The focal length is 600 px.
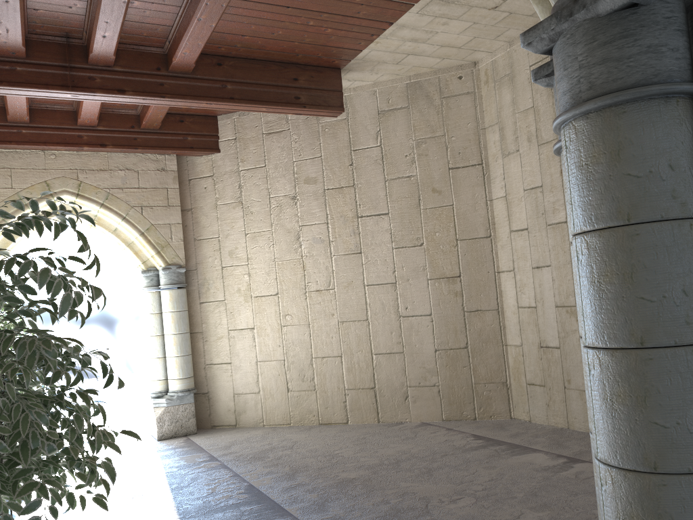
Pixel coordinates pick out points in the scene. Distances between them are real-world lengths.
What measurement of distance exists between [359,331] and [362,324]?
3.0 inches

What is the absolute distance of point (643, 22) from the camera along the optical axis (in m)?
1.11

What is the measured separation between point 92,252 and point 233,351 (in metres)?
2.65

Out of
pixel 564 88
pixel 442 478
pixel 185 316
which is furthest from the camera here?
pixel 185 316

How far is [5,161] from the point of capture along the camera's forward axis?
5.61 meters

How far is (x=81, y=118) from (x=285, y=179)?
1.99m

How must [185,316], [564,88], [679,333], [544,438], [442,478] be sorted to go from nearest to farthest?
[679,333]
[564,88]
[442,478]
[544,438]
[185,316]

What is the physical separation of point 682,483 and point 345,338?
495cm

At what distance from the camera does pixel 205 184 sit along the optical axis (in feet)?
21.2

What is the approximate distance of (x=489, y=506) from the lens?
3.33 metres

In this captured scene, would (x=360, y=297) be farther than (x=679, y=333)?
Yes

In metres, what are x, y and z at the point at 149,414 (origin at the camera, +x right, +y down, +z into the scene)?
(-2.08, 1.34, 6.35)

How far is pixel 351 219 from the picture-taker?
5.98 meters

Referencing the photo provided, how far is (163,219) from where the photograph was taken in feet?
20.5

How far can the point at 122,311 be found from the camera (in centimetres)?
775

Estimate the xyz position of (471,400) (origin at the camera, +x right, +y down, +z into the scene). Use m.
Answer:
(1.17, 1.06, 5.63)

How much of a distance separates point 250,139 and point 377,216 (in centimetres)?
163

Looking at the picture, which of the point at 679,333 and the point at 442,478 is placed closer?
the point at 679,333

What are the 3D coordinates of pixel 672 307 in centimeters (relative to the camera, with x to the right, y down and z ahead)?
(60, 3, 110)

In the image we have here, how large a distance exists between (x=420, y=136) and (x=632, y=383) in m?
4.92

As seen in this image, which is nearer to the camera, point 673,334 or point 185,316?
point 673,334

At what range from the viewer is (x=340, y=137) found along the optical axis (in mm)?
6013

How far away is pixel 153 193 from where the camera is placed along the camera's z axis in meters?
6.21
